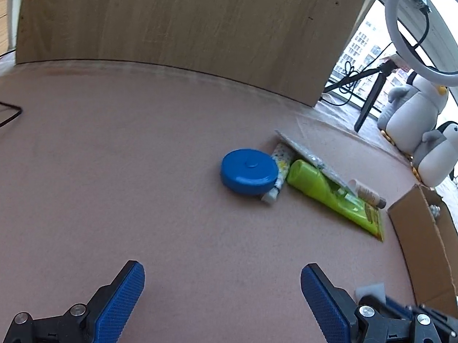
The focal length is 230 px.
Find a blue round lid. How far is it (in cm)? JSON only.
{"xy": [249, 172], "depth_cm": 18.3}
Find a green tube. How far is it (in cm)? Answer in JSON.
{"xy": [304, 177], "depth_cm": 20.1}
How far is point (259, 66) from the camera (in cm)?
30.6
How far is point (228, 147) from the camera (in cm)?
21.9
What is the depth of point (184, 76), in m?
0.28
